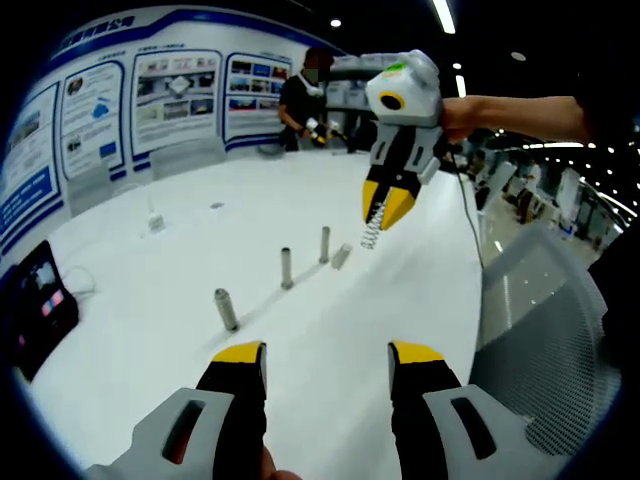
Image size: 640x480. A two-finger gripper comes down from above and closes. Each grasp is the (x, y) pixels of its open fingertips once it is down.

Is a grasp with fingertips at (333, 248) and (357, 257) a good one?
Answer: Yes

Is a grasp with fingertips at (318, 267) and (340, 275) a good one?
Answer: No

